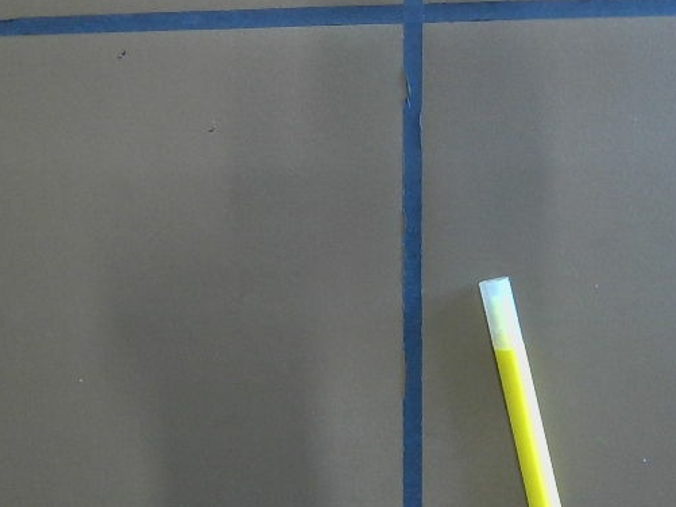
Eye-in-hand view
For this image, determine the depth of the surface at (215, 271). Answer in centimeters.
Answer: 34.4 centimeters
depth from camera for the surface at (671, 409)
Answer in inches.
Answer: 13.1 inches
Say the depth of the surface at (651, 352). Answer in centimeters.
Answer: 33.1 centimeters
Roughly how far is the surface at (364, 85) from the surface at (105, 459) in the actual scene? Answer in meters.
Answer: 0.252 meters
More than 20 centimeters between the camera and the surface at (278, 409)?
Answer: yep
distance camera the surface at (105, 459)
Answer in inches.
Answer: 13.8 inches
